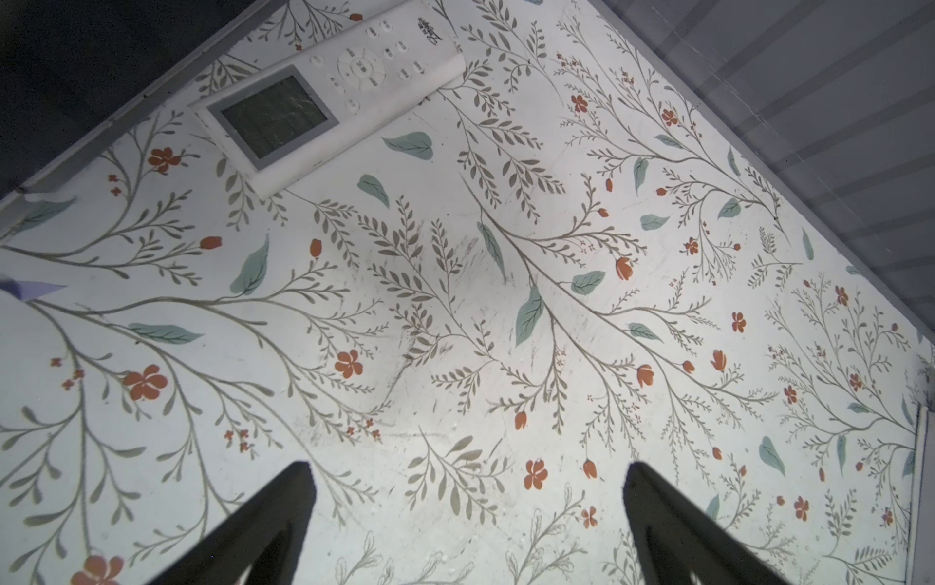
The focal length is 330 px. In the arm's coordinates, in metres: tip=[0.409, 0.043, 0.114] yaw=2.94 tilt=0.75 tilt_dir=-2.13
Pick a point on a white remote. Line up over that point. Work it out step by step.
White remote: at (293, 114)
Going straight down, the gripper lands at: (414, 426)
Offset right in the picture ≈ -0.075 m
Offset up in the picture ≈ 0.156 m
Picture right, in the arm's axes = (cos(yaw), sin(yaw)) = (cos(2.94), sin(2.94)) = (-0.980, 0.200)
Picture up, in the arm's axes = (-sin(yaw), cos(yaw)) = (-0.200, -0.980)
Move = offset right · picture right + offset up · picture up = -0.075 · (-0.980, 0.200) + 0.156 · (-0.200, -0.980) = (0.042, -0.168) m
New position = tip + move = (0.409, 0.043) + (0.042, -0.168) = (0.451, -0.125) m
Distance to move = √(0.042² + (-0.168)²) = 0.173 m
Lined up already (within 0.02 m)? 0.173 ≥ 0.02, so no
